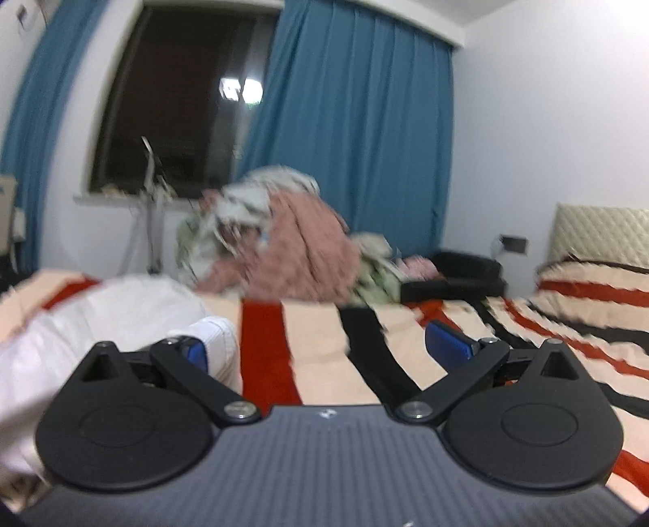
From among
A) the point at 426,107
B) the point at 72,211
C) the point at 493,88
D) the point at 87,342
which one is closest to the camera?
the point at 87,342

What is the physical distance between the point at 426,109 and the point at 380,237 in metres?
0.993

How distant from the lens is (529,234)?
132.5cm

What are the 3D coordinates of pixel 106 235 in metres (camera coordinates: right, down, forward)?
(-1.258, -0.093, 1.357)

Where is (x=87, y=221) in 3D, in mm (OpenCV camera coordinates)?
(-1396, -174, 1310)

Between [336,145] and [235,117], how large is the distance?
64.3 centimetres

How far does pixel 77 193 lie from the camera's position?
50.58 inches

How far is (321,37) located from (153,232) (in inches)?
59.33

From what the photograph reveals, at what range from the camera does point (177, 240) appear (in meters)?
1.377

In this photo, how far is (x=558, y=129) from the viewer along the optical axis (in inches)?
43.75

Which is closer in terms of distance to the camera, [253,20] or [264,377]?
[264,377]

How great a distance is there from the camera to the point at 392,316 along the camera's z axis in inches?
25.61

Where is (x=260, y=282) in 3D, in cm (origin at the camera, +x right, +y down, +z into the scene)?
(-25.0, 10.8, 105.6)

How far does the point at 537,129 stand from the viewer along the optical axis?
48.90 inches

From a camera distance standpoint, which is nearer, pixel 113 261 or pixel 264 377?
pixel 264 377

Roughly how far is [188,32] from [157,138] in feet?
2.535

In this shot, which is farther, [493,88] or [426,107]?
[426,107]

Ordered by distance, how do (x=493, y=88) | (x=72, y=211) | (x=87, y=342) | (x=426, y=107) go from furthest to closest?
1. (x=426, y=107)
2. (x=493, y=88)
3. (x=72, y=211)
4. (x=87, y=342)

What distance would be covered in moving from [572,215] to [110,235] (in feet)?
7.684

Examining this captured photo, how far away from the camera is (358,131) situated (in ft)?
5.701

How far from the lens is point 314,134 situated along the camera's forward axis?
1640mm

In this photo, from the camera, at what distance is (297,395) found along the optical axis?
0.355 metres

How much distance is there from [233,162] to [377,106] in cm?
96.5
